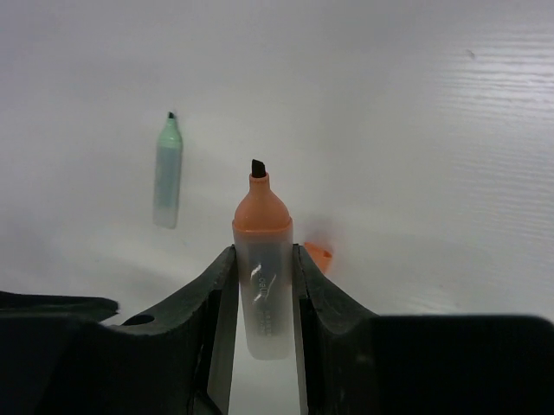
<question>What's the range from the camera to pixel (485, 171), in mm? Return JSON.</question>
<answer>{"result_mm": 205}</answer>
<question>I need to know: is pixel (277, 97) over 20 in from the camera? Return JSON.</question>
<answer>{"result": false}</answer>
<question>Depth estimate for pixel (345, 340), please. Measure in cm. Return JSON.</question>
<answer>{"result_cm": 4.4}</answer>
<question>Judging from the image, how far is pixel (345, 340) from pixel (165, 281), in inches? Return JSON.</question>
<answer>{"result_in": 12.6}</answer>
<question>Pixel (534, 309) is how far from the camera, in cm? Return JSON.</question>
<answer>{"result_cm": 20.1}</answer>
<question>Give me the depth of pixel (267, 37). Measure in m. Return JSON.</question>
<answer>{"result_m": 0.259}</answer>
